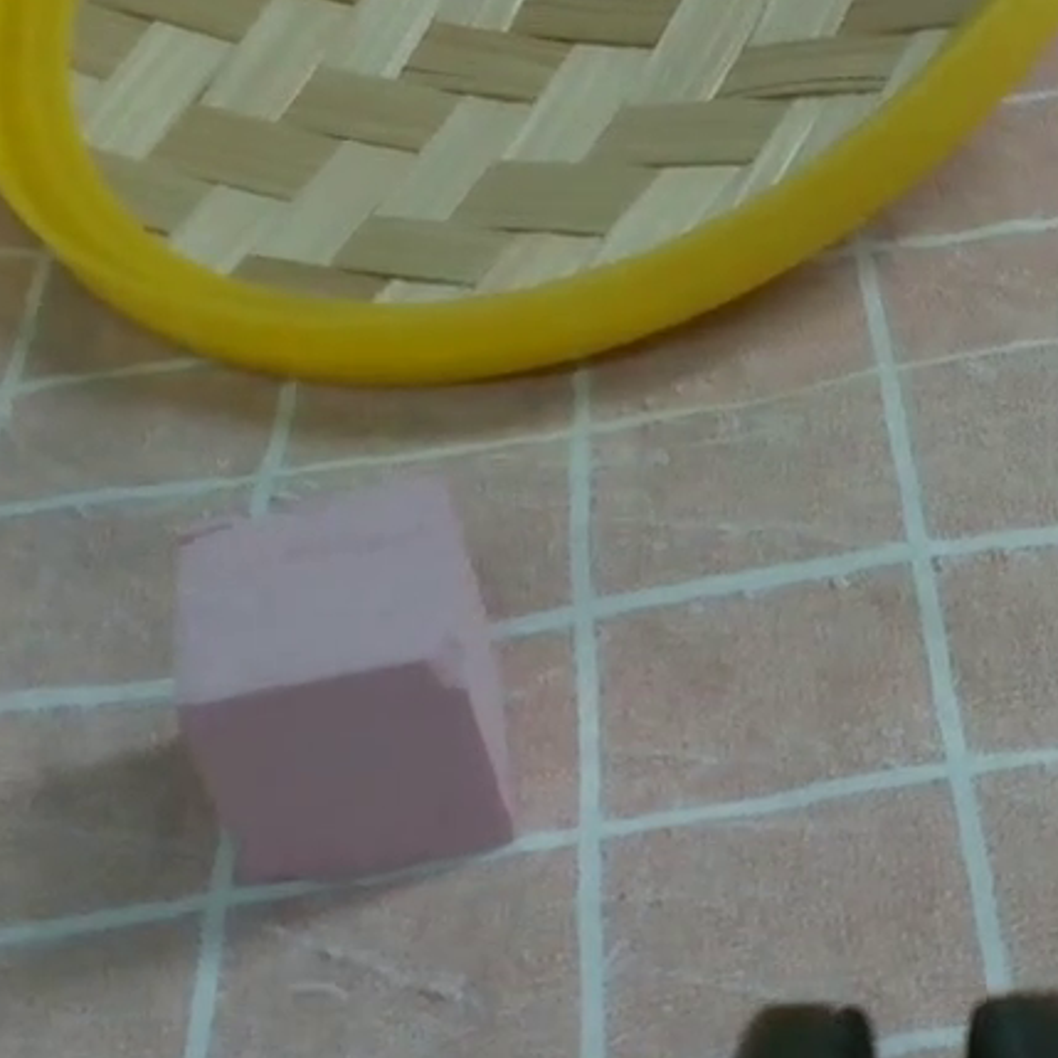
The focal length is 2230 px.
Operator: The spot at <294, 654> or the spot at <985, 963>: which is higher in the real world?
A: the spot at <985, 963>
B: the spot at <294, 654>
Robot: B
